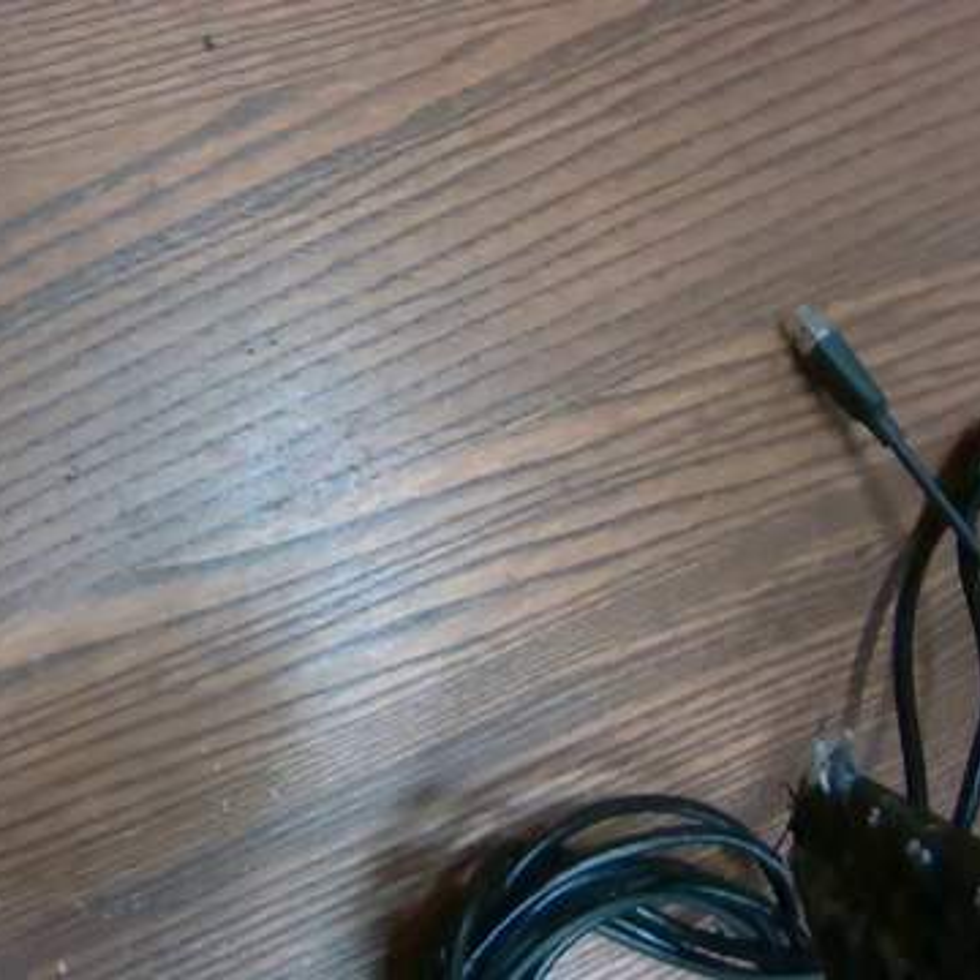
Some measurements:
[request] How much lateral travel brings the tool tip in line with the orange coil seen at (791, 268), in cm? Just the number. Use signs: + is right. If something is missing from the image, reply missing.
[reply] missing
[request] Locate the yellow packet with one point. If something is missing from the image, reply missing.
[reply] missing
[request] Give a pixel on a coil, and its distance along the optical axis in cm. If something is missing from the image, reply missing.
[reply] (635, 886), 22.4cm
